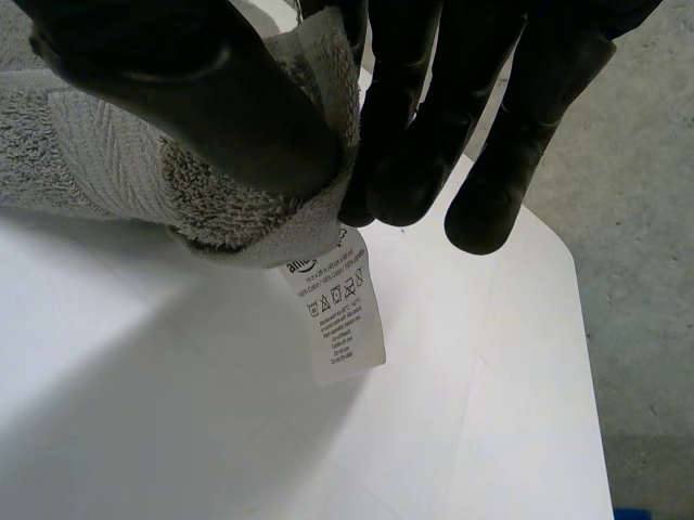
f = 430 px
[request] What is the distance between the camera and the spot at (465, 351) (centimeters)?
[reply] 29.2 cm.
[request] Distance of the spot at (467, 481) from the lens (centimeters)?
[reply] 22.1 cm.
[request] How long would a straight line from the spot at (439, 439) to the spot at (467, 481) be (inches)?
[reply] 1.0 in.
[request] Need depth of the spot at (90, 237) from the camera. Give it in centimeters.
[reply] 18.1 cm.
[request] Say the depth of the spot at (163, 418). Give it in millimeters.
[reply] 152 mm.
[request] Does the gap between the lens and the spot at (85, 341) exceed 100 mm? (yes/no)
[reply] Yes.
